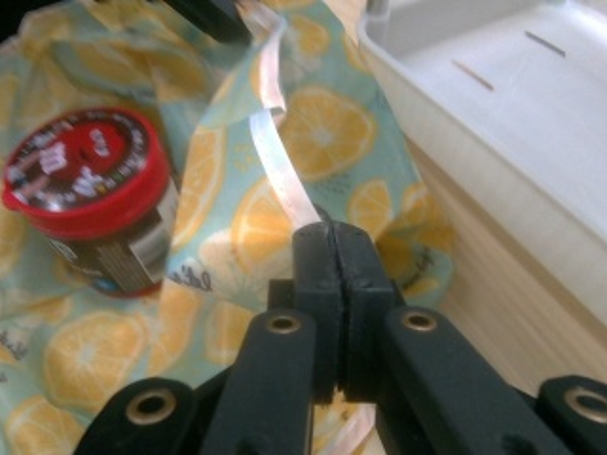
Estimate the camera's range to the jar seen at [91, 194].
6 inches
